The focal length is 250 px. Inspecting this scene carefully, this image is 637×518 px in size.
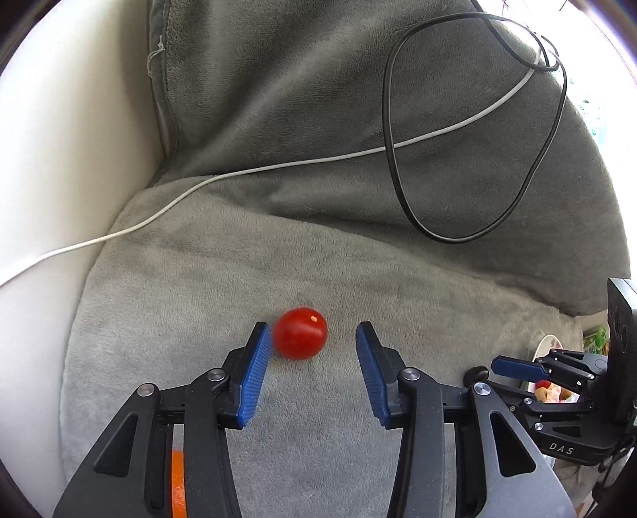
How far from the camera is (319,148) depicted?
0.533 feet

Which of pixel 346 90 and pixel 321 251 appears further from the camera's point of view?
pixel 321 251

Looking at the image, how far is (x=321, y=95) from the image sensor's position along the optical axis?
12.0 cm

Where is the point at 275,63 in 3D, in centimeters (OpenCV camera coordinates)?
(-2.2, -11.4, 10.3)

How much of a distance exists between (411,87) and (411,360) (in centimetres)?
18.5

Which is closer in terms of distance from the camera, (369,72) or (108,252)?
(369,72)

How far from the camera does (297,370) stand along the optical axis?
5.61 inches

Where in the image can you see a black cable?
(516, 203)

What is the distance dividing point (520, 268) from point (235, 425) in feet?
1.10

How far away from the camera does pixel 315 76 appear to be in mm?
107

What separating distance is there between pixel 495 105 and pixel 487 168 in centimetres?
5.4

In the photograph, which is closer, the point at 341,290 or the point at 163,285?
the point at 163,285

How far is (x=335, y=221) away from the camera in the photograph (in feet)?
0.64

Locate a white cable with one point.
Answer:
[249,171]

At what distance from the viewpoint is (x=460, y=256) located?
0.767ft

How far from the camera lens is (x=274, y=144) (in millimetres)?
159

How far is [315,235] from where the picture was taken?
180 millimetres

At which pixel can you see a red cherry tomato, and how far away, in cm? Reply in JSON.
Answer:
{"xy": [301, 333], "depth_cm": 12.8}

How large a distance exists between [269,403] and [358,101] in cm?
19.1

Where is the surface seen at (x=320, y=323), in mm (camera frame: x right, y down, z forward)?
(4, 33, 136)
